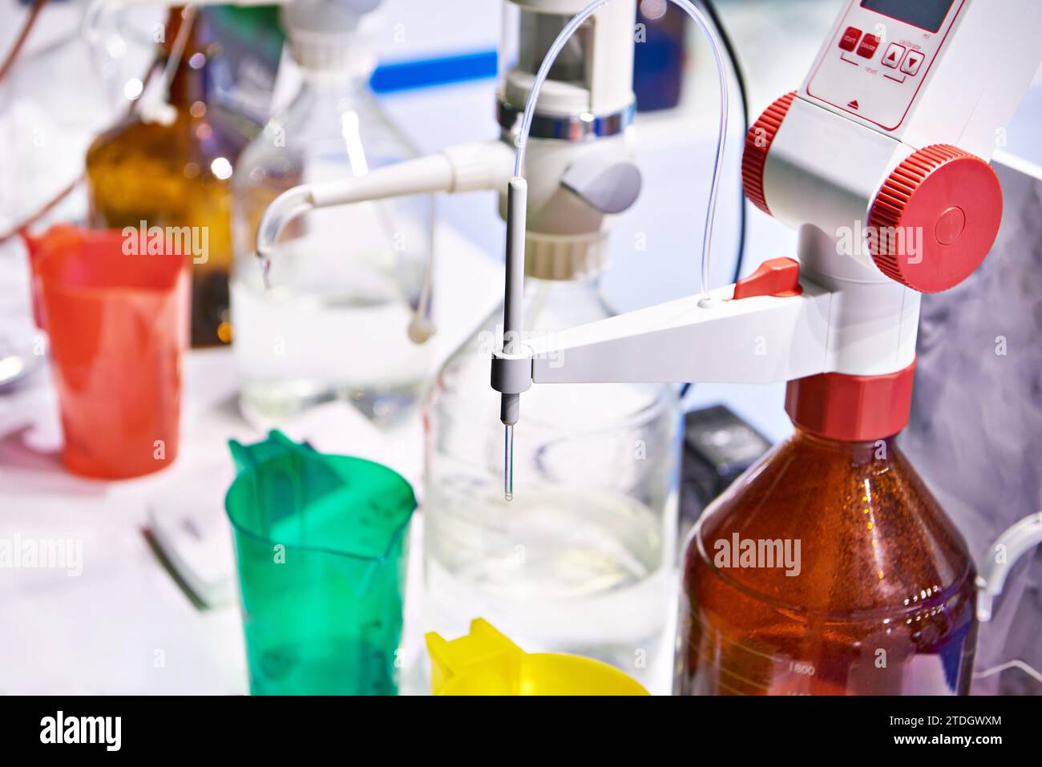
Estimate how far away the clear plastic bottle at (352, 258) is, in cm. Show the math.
Edge pixels: (334, 0), (331, 400)
True size ≈ 26.3 cm
Size in the image = √((334 − 331)² + (400 − 0)²) = 400 px
Focal length ≈ 1280 px
Distance = focal length × true size / size in the image = 1280 × 26.3 / 400 = 84.2 cm
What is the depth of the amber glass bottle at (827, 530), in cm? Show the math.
Edge pixels: (825, 374), (825, 694)
True size ≈ 12.2 cm
Size in the image = 694 − 374 = 320 px
Distance = focal length × true size / size in the image = 1280 × 12.2 / 320 = 48.8 cm
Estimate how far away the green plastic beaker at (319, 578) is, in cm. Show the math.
Edge pixels: (280, 430), (280, 696)
True size ≈ 11.6 cm
Size in the image = 696 − 430 = 266 px
Distance = focal length × true size / size in the image = 1280 × 11.6 / 266 = 55.8 cm
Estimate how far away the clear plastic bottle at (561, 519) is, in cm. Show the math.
Edge pixels: (563, 280), (548, 650)
True size ≈ 18.5 cm
Size in the image = √((563 − 548)² + (650 − 280)²) = 370 px
Distance = focal length × true size / size in the image = 1280 × 18.5 / 370 = 64.0 cm
